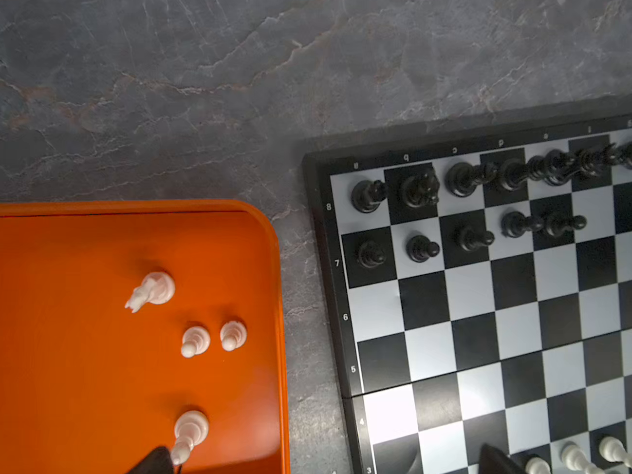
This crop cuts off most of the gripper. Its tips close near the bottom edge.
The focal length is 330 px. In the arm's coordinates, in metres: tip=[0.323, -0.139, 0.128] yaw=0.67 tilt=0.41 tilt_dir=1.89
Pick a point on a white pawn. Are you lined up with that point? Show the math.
White pawn: pixel (189, 431)
Spot straight below the gripper: (296, 343)
Error right in the image ≈ -0.065 m
Error up in the image ≈ -0.043 m
Image right, in the arm's axes = (cos(yaw), sin(yaw)) = (cos(0.67), sin(0.67)) = (0.784, 0.621)
Image up, in the arm's axes = (-sin(yaw), cos(yaw)) = (-0.621, 0.784)
Move = error right × image right + error up × image up = -0.065 × (0.784, 0.621) + (-0.043) × (-0.621, 0.784) = (-0.024, -0.074) m
Target = tip + move = (0.323, -0.139) + (-0.024, -0.074) = (0.299, -0.213) m
Length of the move = √((-0.024)² + (-0.074)²) = 0.078 m
Lined up (within 0.02 m)? 0.078 ≥ 0.02, so no
